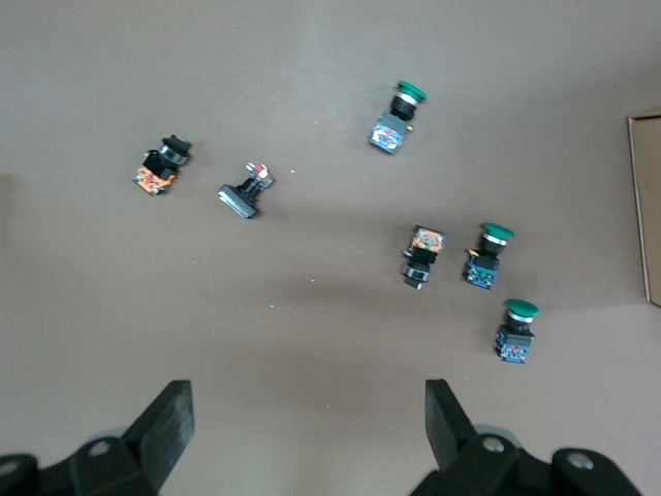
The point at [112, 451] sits 10.3 centimeters from the camera.
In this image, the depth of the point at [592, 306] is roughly 52.8 centimeters.
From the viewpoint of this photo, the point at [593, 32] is 45.8 centimeters away.
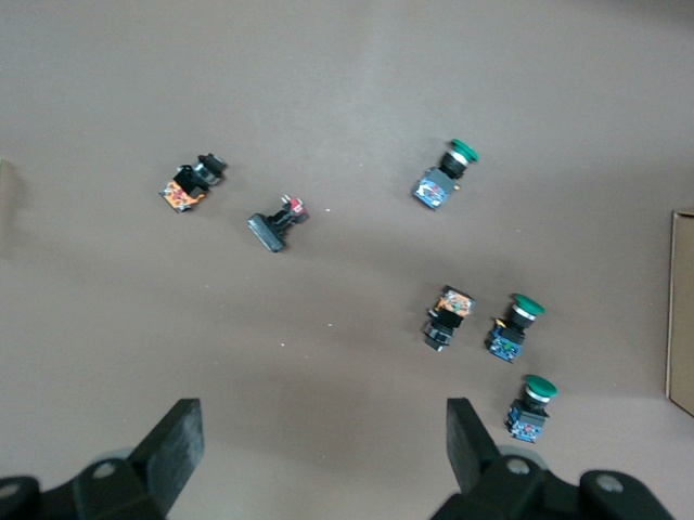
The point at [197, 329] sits 54.5 centimeters from the camera.
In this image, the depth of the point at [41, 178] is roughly 51.5 centimeters.
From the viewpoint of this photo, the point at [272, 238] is 48.8 centimeters away.
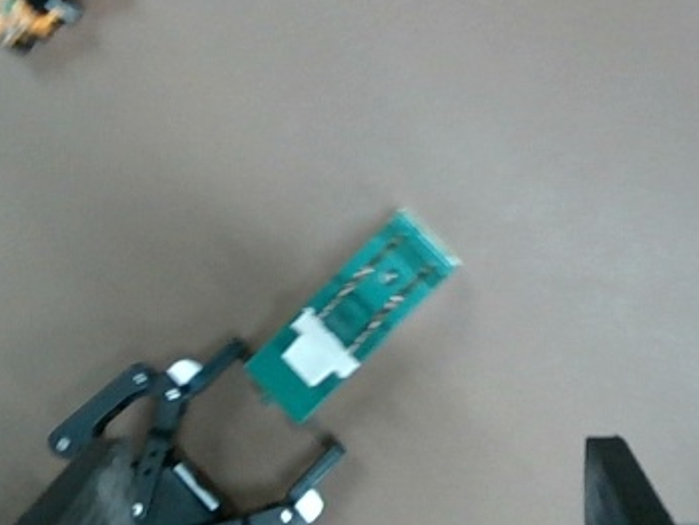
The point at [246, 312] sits 45.3 centimeters from the camera.
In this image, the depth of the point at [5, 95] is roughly 46.6 centimeters.
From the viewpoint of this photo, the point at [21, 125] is 46.6 centimeters away.
